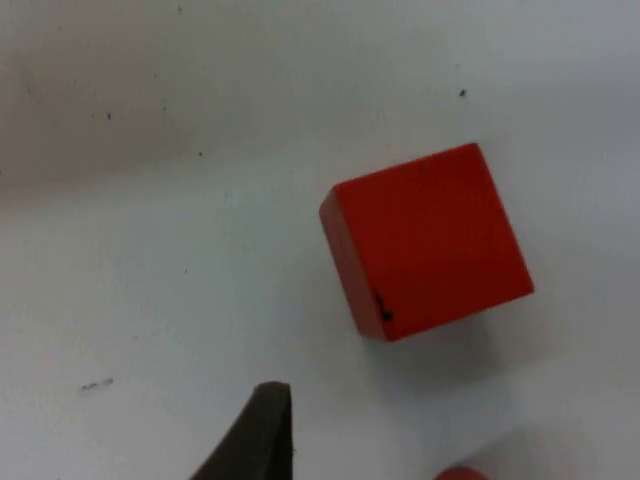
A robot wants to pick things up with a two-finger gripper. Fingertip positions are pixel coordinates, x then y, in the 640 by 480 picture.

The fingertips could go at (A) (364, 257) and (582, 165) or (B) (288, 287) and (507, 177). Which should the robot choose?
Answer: B

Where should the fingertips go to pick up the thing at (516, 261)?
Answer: [[335, 142], [462, 364]]

